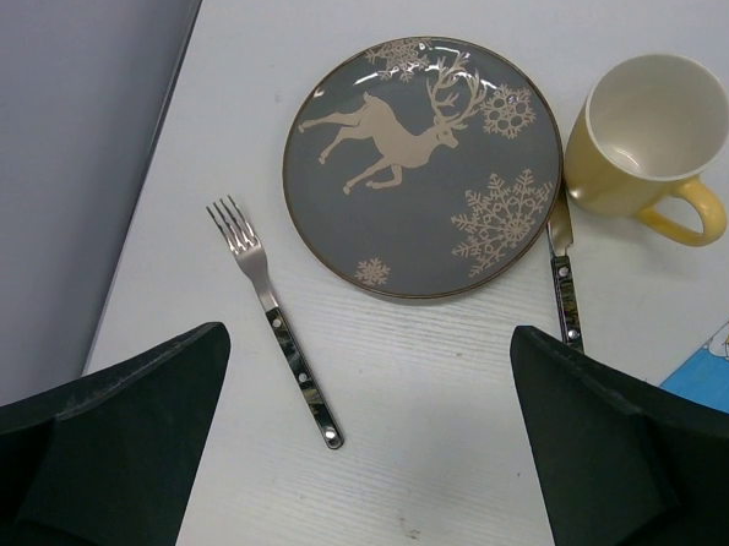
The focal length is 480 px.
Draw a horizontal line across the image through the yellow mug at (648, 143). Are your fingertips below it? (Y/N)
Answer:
Y.
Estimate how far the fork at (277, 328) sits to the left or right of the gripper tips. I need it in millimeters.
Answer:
Left 79mm.
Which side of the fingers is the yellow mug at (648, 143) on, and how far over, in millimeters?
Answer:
Right 186mm.
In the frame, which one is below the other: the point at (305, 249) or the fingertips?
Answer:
The fingertips.
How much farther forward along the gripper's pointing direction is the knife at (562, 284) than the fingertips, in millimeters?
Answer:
Approx. 137mm.
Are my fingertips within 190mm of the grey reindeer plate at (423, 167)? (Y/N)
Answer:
N.
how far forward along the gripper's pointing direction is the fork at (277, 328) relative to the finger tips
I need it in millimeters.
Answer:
Approx. 121mm.
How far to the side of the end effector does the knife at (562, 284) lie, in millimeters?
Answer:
Right 133mm.
